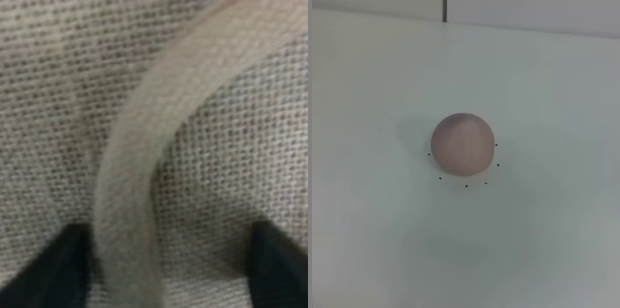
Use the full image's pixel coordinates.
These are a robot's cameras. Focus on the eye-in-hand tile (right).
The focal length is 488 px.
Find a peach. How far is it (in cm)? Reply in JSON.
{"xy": [463, 145], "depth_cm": 48.3}
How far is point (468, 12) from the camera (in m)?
0.699
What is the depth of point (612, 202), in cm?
50.0
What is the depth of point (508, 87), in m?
0.616
